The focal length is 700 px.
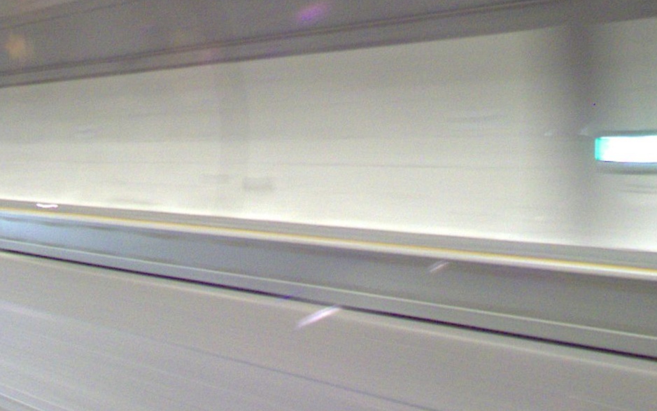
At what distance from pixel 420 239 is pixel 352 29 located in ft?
11.7

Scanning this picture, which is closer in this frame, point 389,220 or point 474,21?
point 474,21

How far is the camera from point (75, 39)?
15.3m

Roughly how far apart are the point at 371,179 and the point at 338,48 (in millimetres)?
2223

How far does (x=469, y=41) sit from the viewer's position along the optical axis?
10481mm

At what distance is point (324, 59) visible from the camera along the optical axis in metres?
12.0

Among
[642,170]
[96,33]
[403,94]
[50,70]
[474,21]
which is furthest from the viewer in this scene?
[50,70]

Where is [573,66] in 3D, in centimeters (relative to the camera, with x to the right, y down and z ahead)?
(336, -188, 981)

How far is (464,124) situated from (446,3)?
1.80m

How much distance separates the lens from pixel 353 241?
10630 mm

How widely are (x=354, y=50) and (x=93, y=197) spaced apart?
769cm

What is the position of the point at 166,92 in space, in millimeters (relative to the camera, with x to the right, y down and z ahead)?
(-3425, -2325, 14410)

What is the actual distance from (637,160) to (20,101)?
14705 millimetres

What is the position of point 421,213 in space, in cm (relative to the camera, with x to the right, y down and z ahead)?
(144, 10, 1120)

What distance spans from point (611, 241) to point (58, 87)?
12.9 meters

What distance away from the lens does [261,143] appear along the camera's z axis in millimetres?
13200

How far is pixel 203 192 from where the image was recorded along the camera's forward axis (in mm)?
13970

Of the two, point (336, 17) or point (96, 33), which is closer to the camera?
point (336, 17)

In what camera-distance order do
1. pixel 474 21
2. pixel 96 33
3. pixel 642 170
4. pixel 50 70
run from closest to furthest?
pixel 642 170, pixel 474 21, pixel 96 33, pixel 50 70

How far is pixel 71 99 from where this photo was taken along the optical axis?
16.4 meters

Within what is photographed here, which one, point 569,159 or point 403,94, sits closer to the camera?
point 569,159

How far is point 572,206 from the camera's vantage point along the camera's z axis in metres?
9.93

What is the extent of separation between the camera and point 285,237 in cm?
1104
